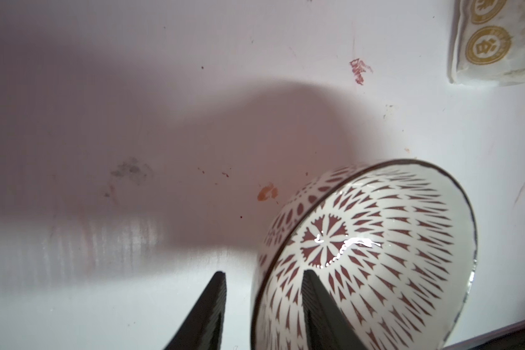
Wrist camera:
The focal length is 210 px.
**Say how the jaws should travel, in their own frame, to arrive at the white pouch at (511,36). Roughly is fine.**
Right: 147 millimeters / up: 93 millimeters / forward: 81 millimeters.

